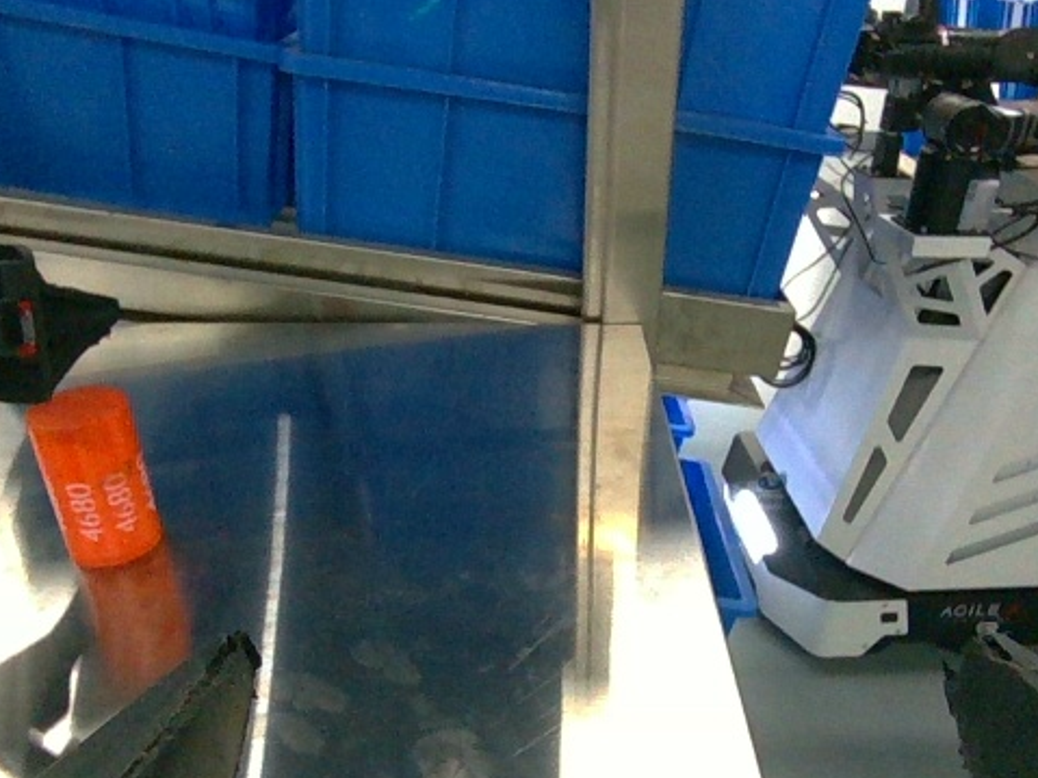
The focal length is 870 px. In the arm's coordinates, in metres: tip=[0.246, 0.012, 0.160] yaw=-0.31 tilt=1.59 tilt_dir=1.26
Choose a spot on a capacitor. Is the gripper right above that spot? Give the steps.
Capacitor: at (100, 493)
Where the gripper would land: below the picture
Gap right in the picture ~ -0.218 m
Gap up in the picture ~ 0.287 m
Picture right, in the arm's axes = (cos(yaw), sin(yaw)) = (cos(-0.31), sin(-0.31)) = (0.952, -0.305)
Picture up, in the arm's axes = (-sin(yaw), cos(yaw)) = (0.305, 0.952)
Move = gap right * picture right + gap up * picture up = -0.218 * (0.952, -0.305) + 0.287 * (0.305, 0.952) = (-0.120, 0.340) m
New position = tip + move = (0.246, 0.012) + (-0.120, 0.340) = (0.126, 0.352) m
Length of the move = sqrt((-0.120)**2 + 0.340**2) = 0.361 m
Lined up (within 0.02 m)? 0.361 >= 0.02, so no
